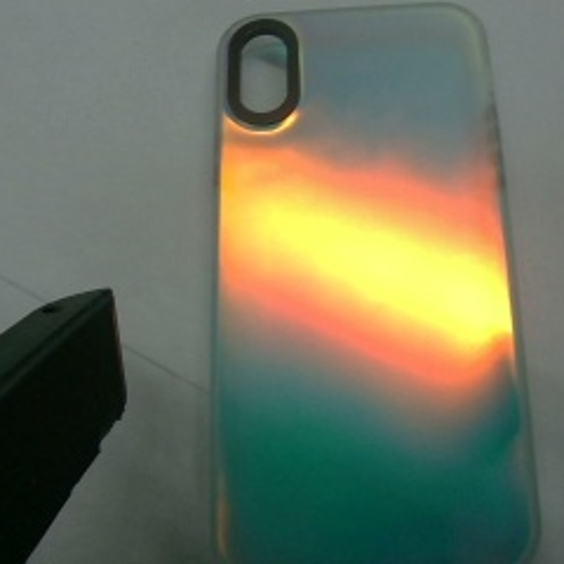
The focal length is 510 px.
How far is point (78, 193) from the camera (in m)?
0.142
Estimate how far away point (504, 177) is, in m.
0.141
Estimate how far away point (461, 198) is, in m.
0.139
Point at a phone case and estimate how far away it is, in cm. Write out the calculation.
Location: (370, 292)
Endpoints: (217, 283), (508, 283)
Size in the image = 508 - 217 = 291 px
Real size ≈ 7.7 cm
Distance from the camera = focal length * real size / size in the image = 510 * 7.7 / 291 = 13.5 cm
